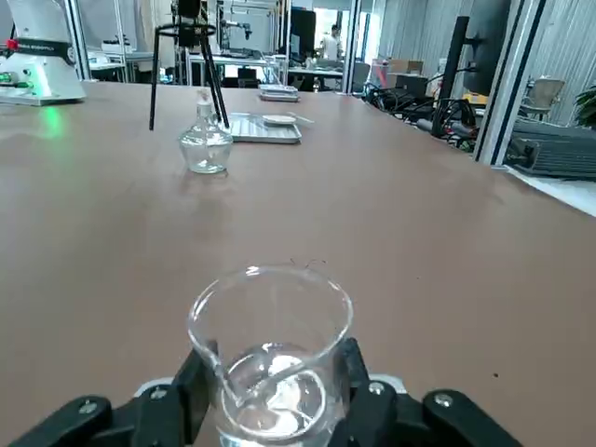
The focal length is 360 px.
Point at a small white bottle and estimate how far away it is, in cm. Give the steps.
Location: (206, 144)
Edges: (180, 145), (219, 126)
Apparent span = √((219 − 180)² + (145 − 126)²) = 43 px
Actual span ≈ 6.2 cm
Depth = focal length × actual span ÷ apparent span = 360 × 6.2 ÷ 43 = 51.9 cm
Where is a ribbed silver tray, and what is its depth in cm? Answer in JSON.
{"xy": [249, 128], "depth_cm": 78.1}
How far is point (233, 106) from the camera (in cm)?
112.3
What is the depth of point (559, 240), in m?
0.402
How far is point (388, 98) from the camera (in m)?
1.366
